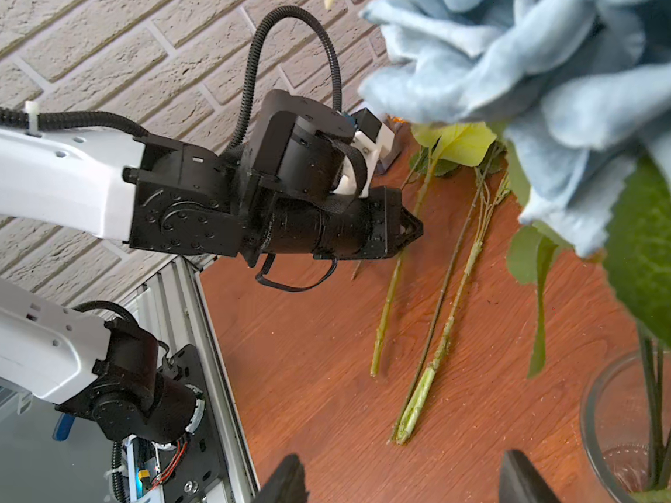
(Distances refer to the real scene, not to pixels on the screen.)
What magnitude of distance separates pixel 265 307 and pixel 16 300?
0.864ft

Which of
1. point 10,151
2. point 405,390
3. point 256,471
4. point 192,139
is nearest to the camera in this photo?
point 10,151

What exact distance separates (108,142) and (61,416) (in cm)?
47.3

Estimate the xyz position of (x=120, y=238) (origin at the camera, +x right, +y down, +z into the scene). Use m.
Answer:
(-0.145, -0.009, 0.303)

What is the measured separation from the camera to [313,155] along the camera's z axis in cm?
29.4

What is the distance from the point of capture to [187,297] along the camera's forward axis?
67.6 cm

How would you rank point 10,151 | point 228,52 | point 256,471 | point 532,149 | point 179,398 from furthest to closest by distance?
point 228,52 → point 179,398 → point 256,471 → point 10,151 → point 532,149

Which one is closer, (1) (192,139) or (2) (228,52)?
(2) (228,52)

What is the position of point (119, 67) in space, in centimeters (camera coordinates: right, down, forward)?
(-28.5, -23.5, 59.0)

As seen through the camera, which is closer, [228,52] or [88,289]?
[228,52]

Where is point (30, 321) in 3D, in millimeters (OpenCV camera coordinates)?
(-245, 54, 372)

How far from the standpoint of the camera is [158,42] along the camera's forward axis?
0.591 metres

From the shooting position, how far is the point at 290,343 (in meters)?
0.512

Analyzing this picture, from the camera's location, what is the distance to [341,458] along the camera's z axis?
0.392m

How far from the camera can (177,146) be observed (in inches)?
12.91

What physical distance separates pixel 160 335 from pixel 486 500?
51.4 centimetres

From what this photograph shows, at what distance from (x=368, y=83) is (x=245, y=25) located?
61.7 centimetres

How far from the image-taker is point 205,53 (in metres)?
0.617

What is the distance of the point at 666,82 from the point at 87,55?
2.206ft

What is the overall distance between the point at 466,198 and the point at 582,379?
0.256 metres

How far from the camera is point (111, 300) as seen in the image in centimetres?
75.8

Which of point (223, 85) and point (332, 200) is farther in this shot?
point (223, 85)

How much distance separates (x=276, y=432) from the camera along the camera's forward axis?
1.471 ft
